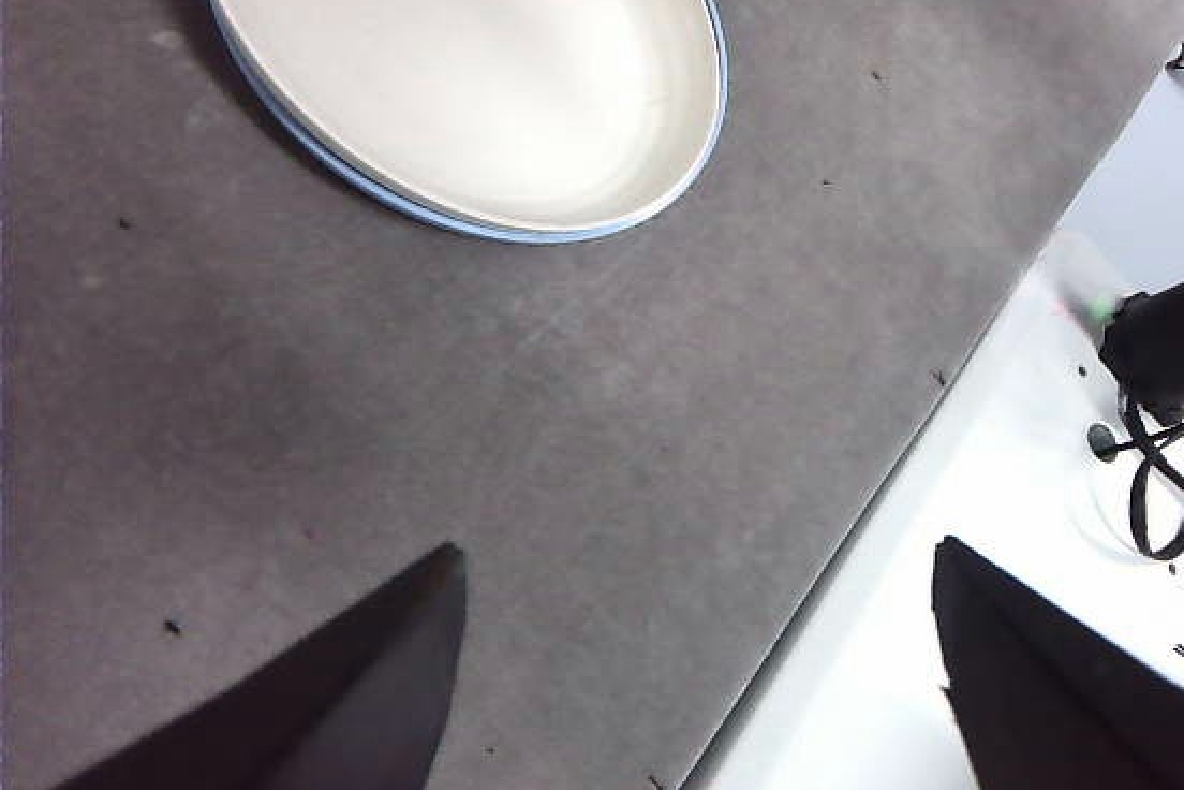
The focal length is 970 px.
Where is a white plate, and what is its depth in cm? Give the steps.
Location: (468, 9)
Opposite edges: (226, 27), (717, 27)
Span in pixels = 717 - 226 = 491 px
Physical span: about 19.7 cm
Depth = focal length * physical span / span in pixels = 970 * 19.7 / 491 = 38.9 cm
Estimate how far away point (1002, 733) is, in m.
0.099
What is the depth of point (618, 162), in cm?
39.4
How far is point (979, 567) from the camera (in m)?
0.110
